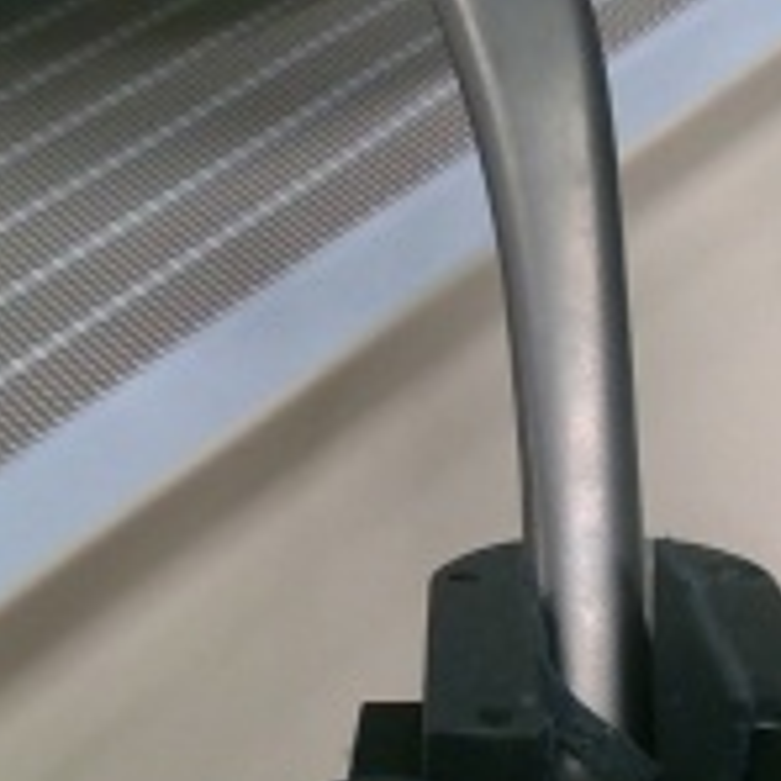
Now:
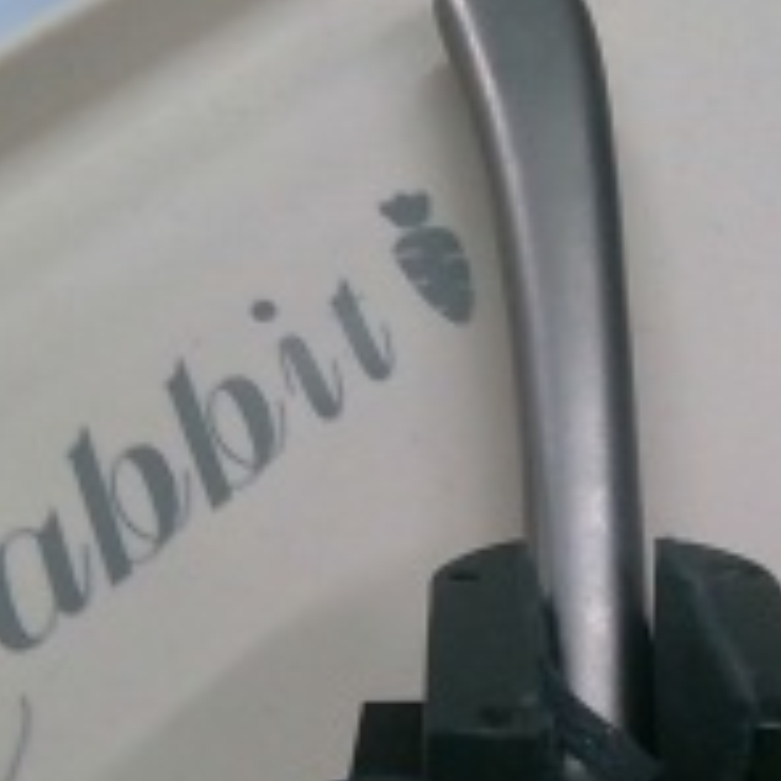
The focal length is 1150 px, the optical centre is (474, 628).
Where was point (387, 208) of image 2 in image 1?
hidden
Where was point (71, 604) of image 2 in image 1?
out of view
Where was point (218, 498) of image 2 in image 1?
out of view
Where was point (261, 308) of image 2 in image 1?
hidden
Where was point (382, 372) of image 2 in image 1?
hidden
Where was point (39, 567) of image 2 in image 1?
out of view
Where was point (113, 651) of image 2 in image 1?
out of view
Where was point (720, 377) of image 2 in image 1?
out of view
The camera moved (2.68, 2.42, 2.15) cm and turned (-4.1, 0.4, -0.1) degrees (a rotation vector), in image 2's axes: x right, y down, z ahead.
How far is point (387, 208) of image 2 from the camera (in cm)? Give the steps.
Same point in image 1: hidden, so can't triangulate
Estimated depth ≈ 14.0 cm
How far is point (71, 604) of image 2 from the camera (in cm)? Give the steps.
Same point in image 1: out of view, so can't triangulate
Estimated depth ≈ 11.8 cm
